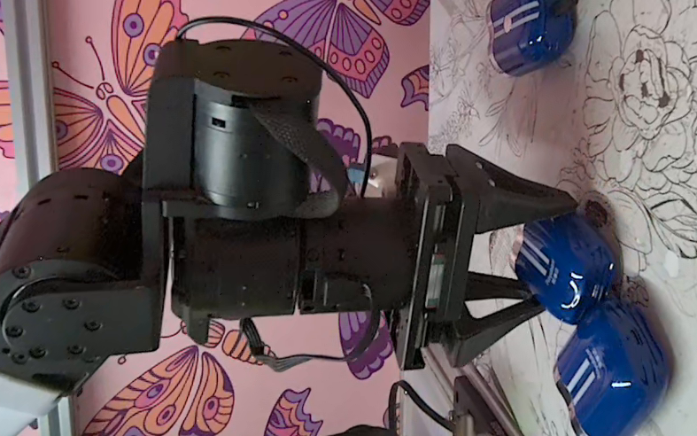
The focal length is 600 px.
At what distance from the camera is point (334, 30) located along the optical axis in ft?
2.275

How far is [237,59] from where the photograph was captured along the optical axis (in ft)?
0.865

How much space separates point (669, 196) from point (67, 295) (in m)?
0.267

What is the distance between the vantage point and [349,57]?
0.705 m

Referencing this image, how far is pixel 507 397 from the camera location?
486 millimetres

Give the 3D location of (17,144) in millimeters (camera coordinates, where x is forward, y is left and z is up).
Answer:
(654, 315, 73)

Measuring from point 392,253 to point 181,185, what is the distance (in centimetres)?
10.3

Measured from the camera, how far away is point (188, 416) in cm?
79.6

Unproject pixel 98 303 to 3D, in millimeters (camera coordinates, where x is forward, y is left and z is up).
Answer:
(271, 97, -30)

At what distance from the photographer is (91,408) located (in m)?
0.773

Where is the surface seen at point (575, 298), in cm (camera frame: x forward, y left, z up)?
(31.3, -12.4, -4.0)

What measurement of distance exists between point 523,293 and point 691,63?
0.159 metres

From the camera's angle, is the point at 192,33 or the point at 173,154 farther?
the point at 192,33

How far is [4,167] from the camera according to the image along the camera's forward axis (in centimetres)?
69.0

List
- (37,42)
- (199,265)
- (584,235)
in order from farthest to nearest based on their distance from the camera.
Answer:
1. (37,42)
2. (584,235)
3. (199,265)

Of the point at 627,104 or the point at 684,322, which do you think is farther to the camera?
the point at 627,104

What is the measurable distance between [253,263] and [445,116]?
0.346 meters

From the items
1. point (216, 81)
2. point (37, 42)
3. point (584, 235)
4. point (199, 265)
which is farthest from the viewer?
point (37, 42)

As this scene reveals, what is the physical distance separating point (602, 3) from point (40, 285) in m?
0.297

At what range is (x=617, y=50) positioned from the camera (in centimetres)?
29.8

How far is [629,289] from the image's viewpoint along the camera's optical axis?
1.019ft

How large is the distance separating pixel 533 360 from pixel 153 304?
0.902ft
